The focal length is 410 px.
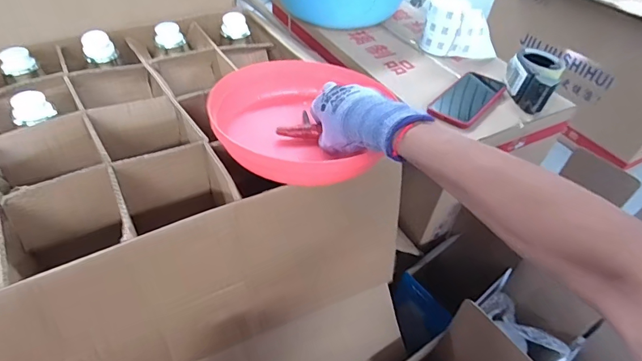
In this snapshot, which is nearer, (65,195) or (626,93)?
(65,195)

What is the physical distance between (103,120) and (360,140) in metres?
0.362

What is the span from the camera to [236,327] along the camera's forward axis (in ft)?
1.704

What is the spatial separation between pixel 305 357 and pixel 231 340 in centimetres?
14.4

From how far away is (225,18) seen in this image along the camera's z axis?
2.354ft

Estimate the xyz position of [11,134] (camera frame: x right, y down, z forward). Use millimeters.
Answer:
(-382, -57, 481)

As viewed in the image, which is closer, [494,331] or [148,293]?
[148,293]

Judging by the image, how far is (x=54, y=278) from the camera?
1.171 feet

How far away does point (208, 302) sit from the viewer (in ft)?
1.542

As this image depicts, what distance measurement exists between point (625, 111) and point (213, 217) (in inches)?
59.47

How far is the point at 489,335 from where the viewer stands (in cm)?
60.9

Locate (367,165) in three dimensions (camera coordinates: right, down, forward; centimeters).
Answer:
(4.9, -1.6, 44.5)

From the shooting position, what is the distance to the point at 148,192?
49.2 cm

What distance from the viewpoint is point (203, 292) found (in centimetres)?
45.4

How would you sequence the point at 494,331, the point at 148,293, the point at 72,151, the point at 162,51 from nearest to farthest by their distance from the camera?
the point at 148,293
the point at 72,151
the point at 494,331
the point at 162,51

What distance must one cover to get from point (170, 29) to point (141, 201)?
0.340m

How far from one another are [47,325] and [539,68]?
0.834 metres

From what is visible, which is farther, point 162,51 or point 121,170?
point 162,51

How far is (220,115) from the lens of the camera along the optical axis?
19.93 inches

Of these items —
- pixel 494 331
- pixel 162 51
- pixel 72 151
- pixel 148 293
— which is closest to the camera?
pixel 148 293

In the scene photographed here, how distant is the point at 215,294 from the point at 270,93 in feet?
0.904

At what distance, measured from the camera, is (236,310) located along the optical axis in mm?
503

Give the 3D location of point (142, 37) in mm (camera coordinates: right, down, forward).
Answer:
(-320, -256, 715)
